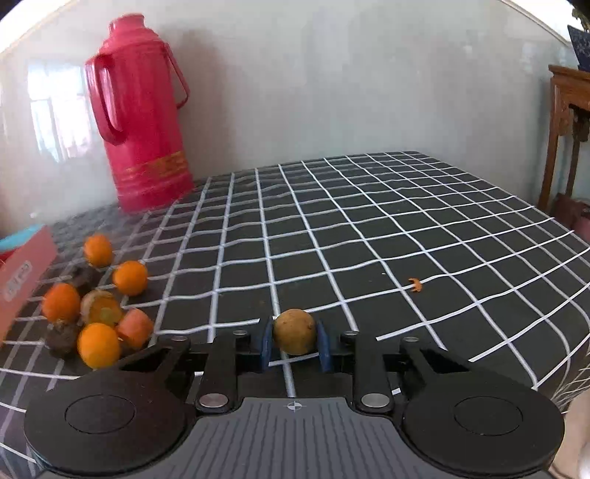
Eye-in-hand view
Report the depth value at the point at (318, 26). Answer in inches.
16.2 in or so.
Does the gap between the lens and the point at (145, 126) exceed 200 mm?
yes
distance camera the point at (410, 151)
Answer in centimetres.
Approximately 58.5 cm.
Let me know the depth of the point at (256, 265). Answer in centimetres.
Maybe 27.1 cm.
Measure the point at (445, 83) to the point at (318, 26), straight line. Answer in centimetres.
roughly 33.4 cm
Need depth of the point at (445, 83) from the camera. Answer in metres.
Estimated at 0.500 m.
